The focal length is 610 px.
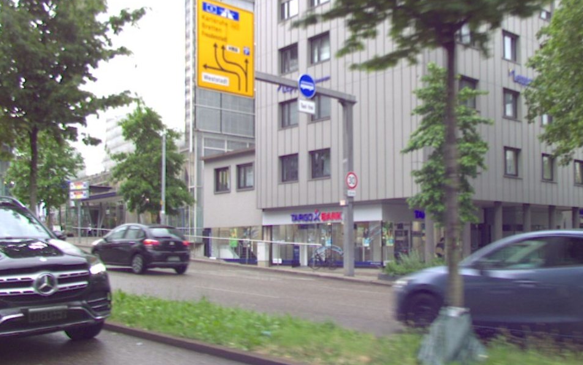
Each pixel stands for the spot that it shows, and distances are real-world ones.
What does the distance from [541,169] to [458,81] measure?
31150 millimetres

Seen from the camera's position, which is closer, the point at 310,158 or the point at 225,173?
the point at 310,158

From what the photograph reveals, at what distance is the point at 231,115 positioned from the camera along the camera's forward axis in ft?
154

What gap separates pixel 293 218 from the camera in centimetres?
3502

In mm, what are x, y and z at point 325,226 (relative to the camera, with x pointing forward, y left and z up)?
(32958, -1817, -2285)

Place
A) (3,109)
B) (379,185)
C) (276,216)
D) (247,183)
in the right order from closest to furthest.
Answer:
1. (3,109)
2. (379,185)
3. (276,216)
4. (247,183)

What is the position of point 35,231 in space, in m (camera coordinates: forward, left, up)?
(8.27, 3.41, -0.64)

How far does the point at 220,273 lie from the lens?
72.2 ft

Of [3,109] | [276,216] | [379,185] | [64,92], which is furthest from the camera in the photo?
[276,216]

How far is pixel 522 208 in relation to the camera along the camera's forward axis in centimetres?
3703

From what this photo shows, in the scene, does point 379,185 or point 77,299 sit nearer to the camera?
point 77,299

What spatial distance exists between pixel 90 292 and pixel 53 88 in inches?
229

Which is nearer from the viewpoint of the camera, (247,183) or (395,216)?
(395,216)

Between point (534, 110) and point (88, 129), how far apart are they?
2382cm

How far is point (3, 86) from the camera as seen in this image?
11.1 meters

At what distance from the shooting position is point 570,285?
6.64 metres

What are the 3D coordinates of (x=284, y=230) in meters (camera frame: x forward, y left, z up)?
(39.42, 0.43, -3.02)

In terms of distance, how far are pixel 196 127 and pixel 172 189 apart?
12.7 meters

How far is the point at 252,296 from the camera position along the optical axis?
1361cm

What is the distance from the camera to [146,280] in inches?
690

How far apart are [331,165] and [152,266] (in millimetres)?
16053

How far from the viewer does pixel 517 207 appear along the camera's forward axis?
35211 mm

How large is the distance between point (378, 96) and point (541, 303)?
78.5 feet
